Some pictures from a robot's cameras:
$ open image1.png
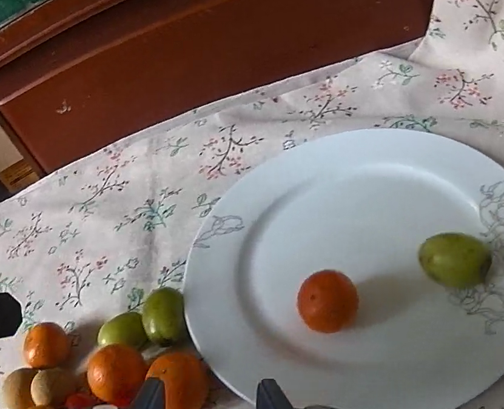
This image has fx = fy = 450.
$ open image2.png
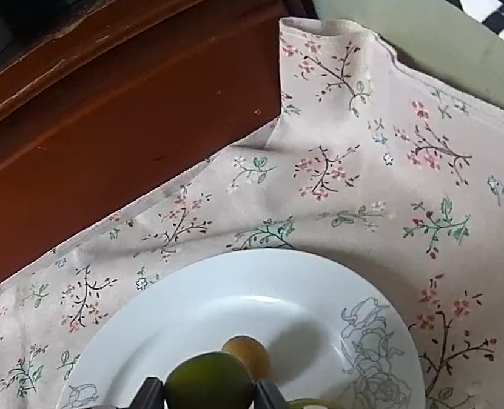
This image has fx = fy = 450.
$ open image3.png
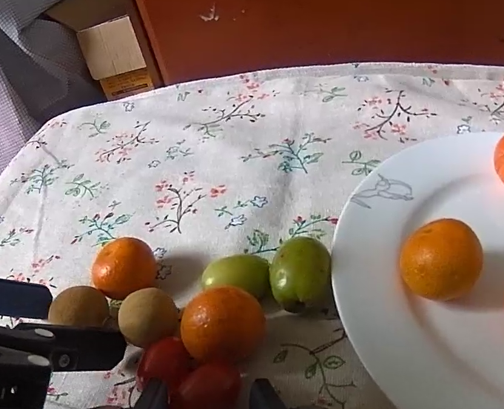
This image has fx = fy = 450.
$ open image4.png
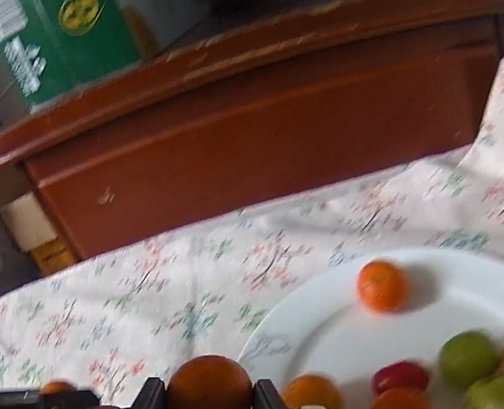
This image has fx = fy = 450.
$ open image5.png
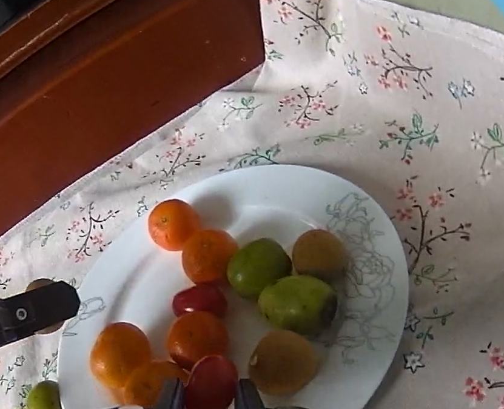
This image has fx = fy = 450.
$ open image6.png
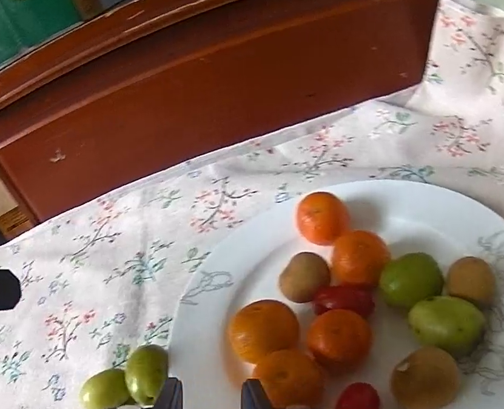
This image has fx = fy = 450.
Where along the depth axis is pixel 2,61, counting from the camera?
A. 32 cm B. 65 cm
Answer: A.
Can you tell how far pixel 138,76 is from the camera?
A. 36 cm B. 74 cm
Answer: A.
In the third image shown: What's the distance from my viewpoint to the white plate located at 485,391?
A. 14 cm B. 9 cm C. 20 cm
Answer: A.
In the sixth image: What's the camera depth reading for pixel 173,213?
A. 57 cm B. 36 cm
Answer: B.
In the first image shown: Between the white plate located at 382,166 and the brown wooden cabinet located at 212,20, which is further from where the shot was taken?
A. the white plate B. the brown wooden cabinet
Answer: B.
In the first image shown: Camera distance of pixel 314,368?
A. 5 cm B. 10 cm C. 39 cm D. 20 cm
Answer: D.
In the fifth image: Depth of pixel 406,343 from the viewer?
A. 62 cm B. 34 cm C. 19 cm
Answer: C.
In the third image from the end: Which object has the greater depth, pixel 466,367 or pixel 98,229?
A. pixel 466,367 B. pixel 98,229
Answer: B.
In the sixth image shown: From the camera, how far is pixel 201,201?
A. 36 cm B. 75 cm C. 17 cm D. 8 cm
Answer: A.
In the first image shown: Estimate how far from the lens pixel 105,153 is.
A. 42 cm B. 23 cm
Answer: A.
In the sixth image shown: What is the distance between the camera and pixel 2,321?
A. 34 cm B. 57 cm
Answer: A.
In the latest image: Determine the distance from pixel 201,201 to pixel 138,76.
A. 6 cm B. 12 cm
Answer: B.
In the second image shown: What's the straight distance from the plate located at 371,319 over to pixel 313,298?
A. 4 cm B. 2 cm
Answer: A.
